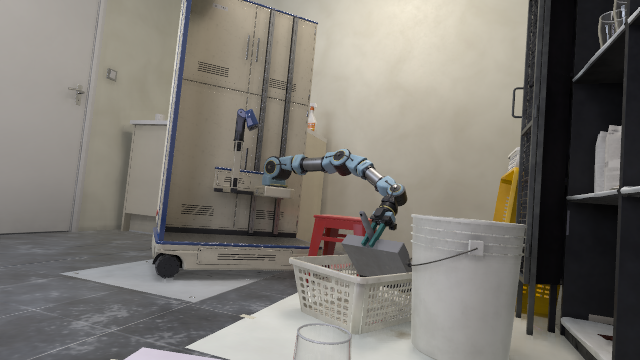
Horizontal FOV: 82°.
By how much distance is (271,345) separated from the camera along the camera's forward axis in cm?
96.1

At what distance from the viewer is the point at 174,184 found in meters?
1.87

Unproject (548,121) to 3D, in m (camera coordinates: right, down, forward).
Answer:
(0.807, -0.207, 1.309)

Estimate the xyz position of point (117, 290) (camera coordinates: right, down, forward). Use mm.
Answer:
(-729, 398, 1334)

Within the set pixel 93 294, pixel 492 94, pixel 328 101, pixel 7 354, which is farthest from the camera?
pixel 328 101

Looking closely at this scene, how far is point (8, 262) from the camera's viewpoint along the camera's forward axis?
1608 millimetres

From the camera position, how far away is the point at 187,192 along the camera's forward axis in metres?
1.90

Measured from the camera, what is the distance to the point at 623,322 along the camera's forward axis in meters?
0.87

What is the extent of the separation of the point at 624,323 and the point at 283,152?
1.61 metres

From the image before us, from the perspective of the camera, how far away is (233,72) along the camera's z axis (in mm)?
2007

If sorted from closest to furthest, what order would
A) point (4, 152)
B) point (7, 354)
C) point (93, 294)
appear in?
point (7, 354)
point (93, 294)
point (4, 152)

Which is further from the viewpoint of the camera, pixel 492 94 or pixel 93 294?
pixel 492 94

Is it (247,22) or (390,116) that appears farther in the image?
(390,116)

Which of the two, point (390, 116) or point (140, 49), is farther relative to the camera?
point (140, 49)

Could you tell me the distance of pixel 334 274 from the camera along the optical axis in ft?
3.65

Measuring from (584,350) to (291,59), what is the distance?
1836 mm

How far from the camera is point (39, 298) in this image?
116.9 cm

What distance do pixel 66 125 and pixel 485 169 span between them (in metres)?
3.03

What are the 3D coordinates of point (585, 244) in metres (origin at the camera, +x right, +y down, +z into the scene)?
(0.910, 0.221, 1.271)

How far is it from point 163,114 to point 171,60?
0.53m

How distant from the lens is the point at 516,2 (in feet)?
8.91

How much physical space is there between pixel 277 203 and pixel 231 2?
112.2 centimetres

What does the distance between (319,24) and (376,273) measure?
252.8 cm
